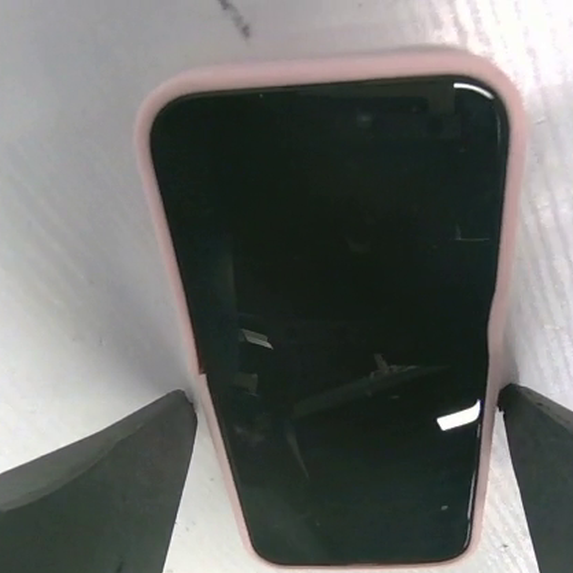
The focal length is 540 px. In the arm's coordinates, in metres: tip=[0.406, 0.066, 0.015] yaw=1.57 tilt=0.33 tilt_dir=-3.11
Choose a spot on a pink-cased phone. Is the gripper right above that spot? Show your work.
Pink-cased phone: at (411, 63)
Where the gripper would land: (349, 398)
Offset right in the picture ≈ 0.013 m
Offset up in the picture ≈ 0.084 m
Picture right, in the arm's axes = (cos(yaw), sin(yaw)) = (cos(1.57), sin(1.57)) = (0.001, 1.000)
Picture up, in the arm's axes = (-sin(yaw), cos(yaw)) = (-1.000, 0.001)
Move = offset right * picture right + offset up * picture up = 0.013 * (0.001, 1.000) + 0.084 * (-1.000, 0.001) = (-0.084, 0.013) m
Target = tip + move = (0.406, 0.066) + (-0.084, 0.013) = (0.322, 0.079) m
Distance to move = sqrt((-0.084)^2 + 0.013^2) = 0.085 m
Lined up (within 0.02 m)? 0.085 >= 0.02, so no
